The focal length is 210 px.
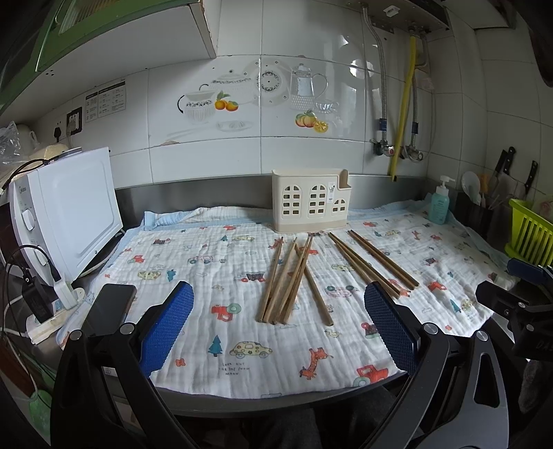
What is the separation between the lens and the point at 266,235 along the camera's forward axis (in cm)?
50.3

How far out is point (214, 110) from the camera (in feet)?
1.654

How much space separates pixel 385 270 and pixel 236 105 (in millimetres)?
541

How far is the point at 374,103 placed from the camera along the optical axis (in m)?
0.560

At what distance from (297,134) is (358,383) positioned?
58.8 cm

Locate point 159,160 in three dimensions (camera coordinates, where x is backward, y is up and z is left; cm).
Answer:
(-52.8, 18.3, 34.4)

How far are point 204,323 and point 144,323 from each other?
0.218m

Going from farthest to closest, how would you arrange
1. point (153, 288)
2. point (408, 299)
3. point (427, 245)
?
point (427, 245) → point (153, 288) → point (408, 299)

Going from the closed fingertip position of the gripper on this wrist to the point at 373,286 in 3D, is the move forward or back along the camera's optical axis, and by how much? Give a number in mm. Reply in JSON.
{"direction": "back", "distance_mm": 29}

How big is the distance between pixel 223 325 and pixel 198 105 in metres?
0.536

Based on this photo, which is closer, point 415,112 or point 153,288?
point 153,288

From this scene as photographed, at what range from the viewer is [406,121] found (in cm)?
57.3

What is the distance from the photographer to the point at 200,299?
0.985 feet

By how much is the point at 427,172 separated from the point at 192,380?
0.947m

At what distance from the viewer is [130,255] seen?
0.394 metres

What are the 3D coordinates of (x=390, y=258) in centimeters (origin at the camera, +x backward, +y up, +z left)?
(-40.3, -7.4, -23.5)

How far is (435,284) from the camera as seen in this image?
0.302m

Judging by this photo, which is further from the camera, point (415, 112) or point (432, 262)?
point (415, 112)

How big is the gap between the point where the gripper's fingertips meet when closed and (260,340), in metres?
0.159

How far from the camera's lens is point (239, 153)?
56.7 cm

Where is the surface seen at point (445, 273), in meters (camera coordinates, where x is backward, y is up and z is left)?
(-0.333, -0.104, -0.345)

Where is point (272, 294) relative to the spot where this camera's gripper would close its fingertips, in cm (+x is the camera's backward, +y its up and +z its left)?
(-18.6, -7.5, 0.9)

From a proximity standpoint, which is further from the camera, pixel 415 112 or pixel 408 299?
pixel 415 112

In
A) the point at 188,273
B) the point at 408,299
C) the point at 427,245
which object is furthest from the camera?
the point at 427,245

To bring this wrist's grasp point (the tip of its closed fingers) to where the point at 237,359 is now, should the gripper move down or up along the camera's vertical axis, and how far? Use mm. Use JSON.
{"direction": "down", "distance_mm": 125}

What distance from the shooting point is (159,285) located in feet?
1.053

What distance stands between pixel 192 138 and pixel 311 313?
521mm
